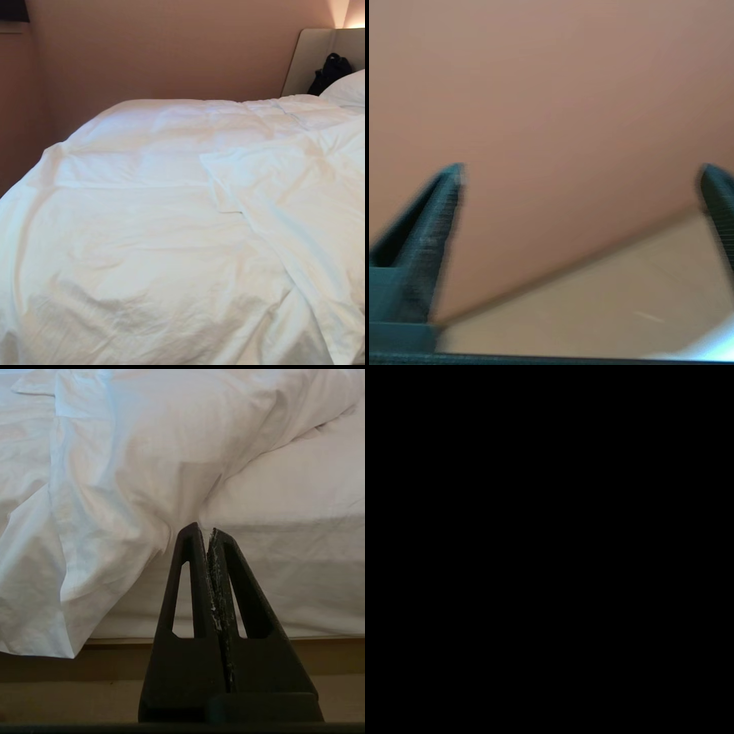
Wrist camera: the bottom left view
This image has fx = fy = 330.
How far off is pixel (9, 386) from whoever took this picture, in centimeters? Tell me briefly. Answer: Measured from the camera, pixel (9, 386) is 52.8cm away.
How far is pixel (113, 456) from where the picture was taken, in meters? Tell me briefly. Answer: Pixel (113, 456) is at a depth of 0.340m.
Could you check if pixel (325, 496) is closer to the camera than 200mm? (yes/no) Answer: no
